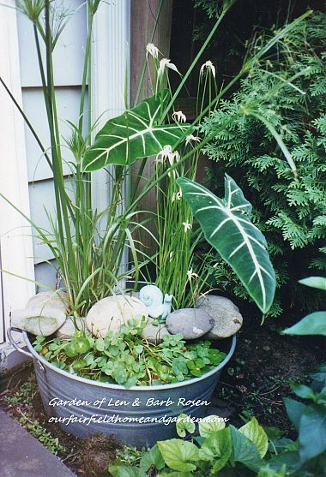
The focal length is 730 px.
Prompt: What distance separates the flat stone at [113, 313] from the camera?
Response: 2.06 metres

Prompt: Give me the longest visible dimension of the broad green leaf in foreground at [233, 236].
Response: 0.36 metres

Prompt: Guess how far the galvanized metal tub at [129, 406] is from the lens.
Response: 1.93 metres

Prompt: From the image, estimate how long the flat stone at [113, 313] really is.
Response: 0.17 metres

